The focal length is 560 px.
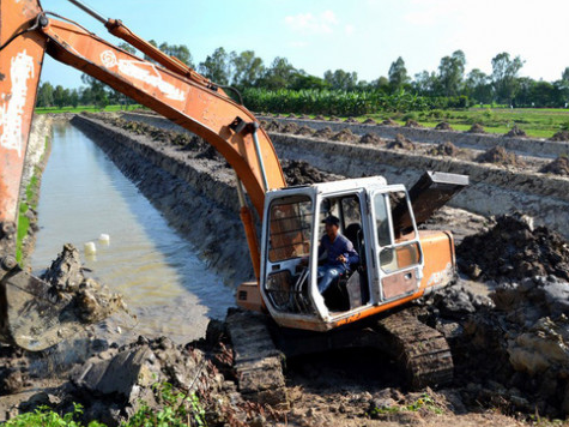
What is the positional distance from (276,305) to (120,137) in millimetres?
39403

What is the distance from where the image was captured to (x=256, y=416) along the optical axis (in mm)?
5404

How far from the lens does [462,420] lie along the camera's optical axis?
17.8 feet

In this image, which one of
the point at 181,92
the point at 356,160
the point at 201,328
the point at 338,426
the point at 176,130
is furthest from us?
the point at 176,130

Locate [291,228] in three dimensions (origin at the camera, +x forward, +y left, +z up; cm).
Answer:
(647, -8, -17)

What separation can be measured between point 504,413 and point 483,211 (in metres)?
11.9

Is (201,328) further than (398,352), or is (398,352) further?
(201,328)

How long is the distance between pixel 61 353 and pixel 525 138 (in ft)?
84.7

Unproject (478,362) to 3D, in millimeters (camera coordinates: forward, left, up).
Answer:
(6510, -2253, -1732)

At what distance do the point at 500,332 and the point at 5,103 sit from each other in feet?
18.9

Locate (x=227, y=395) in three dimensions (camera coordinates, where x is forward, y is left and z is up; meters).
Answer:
(5.49, 0.57, -1.79)

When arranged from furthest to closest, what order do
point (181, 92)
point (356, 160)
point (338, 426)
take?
point (356, 160)
point (181, 92)
point (338, 426)

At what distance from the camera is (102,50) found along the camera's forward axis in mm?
5736

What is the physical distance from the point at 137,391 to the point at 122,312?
484 centimetres

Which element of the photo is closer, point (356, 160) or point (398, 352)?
point (398, 352)

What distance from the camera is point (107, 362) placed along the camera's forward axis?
5588 mm

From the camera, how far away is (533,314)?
272 inches

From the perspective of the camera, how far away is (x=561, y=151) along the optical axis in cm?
2535

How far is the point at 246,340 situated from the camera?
6.12 meters

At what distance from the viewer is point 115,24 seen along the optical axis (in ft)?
20.3

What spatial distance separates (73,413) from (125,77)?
3.35m

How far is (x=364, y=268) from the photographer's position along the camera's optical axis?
6.08 meters

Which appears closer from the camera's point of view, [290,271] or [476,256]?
[290,271]
